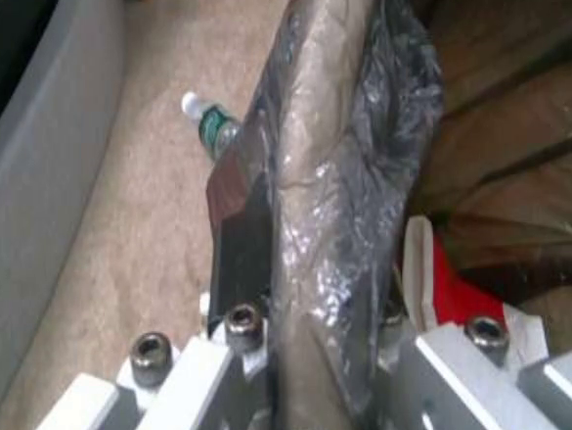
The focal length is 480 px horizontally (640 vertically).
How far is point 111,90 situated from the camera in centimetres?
91.3

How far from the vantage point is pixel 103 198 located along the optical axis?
0.816 meters

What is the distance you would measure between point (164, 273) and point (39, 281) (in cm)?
18.9

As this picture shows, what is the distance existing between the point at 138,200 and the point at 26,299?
0.214 metres

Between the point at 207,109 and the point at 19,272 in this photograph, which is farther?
the point at 207,109

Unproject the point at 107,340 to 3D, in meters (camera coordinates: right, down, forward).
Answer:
(-0.256, 0.134, 0.671)

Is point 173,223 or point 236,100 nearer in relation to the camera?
point 173,223

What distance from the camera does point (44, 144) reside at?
0.698 metres

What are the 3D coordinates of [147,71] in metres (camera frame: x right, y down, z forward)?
(-0.295, -0.230, 0.988)

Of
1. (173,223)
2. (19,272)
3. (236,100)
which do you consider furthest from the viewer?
(236,100)

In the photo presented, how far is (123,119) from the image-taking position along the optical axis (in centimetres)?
91.9

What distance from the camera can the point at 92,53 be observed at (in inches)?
33.45

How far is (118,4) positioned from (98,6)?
148 mm

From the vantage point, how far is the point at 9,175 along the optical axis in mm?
629

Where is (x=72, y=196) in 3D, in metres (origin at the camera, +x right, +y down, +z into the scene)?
(-0.355, -0.023, 0.770)

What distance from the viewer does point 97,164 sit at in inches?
33.38

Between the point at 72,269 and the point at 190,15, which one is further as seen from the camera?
the point at 190,15

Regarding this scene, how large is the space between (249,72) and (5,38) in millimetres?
433

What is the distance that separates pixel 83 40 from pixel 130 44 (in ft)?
0.786

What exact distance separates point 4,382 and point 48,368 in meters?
0.058

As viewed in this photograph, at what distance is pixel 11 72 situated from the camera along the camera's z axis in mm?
695

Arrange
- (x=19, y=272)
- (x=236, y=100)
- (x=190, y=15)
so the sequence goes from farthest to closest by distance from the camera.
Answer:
(x=190, y=15)
(x=236, y=100)
(x=19, y=272)

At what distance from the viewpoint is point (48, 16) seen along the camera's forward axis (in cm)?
79.7
